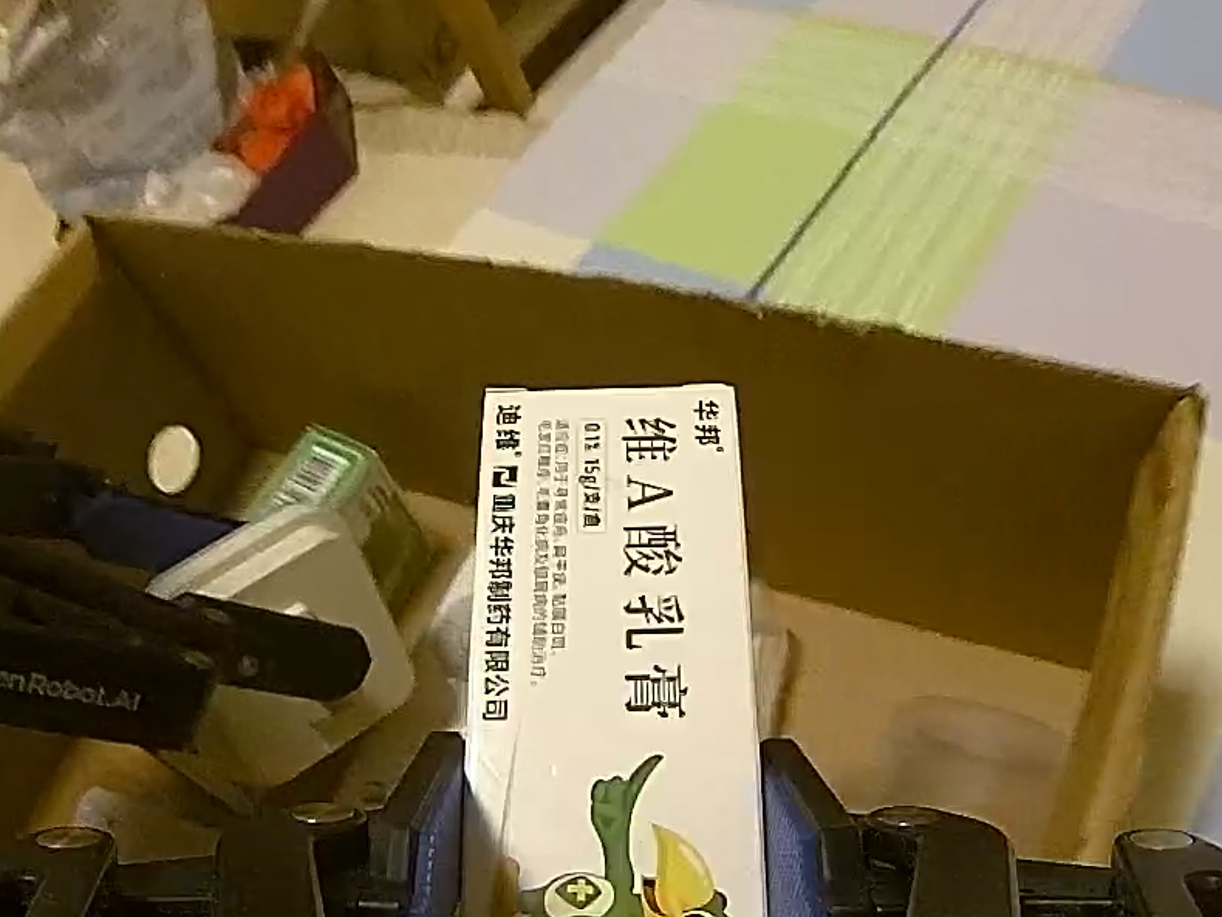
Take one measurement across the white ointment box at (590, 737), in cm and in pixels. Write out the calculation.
Actual span: about 3.3 cm
Edges: (467, 741), (755, 732)
Span in the image = sqrt((755 - 467)^2 + (741 - 732)^2) = 288 px
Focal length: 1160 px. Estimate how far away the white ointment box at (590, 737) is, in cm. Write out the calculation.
Depth = focal length * actual span / span in the image = 1160 * 3.3 / 288 = 13.3 cm
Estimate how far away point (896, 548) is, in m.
0.29
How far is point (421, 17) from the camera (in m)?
1.04
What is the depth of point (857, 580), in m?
0.31
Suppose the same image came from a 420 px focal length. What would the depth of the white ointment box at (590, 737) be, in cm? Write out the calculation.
Depth = focal length * actual span / span in the image = 420 * 3.3 / 288 = 4.8 cm
